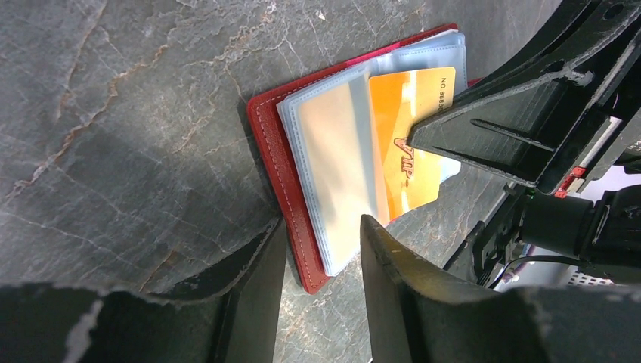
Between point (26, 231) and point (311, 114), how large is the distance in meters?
0.101

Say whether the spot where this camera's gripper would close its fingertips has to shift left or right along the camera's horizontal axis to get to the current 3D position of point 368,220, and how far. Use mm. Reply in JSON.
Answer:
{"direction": "right", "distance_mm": 19}

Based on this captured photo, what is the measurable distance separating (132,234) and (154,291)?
0.025m

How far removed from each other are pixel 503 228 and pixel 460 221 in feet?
0.268

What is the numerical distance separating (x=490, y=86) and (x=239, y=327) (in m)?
0.178

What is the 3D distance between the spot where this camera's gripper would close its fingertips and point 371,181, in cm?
4.0

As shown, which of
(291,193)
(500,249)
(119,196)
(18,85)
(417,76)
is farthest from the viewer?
(500,249)

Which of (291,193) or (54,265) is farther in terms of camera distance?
(291,193)

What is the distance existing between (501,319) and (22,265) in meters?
0.122

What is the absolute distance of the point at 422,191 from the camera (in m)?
0.206

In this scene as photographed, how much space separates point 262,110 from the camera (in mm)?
129

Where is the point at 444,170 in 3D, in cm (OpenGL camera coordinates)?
(8.0, 0.8, -22.1)

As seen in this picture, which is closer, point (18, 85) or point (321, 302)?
point (18, 85)

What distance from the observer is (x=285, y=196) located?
145 millimetres

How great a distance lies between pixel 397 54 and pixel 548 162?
0.104m

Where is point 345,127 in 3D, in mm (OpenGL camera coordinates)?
(9, 26, -153)

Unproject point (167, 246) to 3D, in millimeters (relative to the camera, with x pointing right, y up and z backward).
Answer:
(-58, -24, -120)

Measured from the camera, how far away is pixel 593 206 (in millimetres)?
319

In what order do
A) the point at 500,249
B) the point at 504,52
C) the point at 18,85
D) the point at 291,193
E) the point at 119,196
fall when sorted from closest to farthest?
the point at 18,85
the point at 119,196
the point at 291,193
the point at 504,52
the point at 500,249

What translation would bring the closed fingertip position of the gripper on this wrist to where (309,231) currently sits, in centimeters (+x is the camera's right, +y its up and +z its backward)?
(-0.6, -0.5, -1.0)

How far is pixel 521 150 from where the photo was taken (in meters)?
0.191

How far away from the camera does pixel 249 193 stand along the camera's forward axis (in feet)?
0.453

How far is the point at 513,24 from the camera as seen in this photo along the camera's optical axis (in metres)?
0.273

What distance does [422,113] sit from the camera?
0.185 metres

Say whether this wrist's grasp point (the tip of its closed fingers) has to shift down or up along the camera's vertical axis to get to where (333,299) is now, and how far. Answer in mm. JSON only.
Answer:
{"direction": "down", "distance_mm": 50}

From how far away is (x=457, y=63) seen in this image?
203 mm

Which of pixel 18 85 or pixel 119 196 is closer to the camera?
pixel 18 85
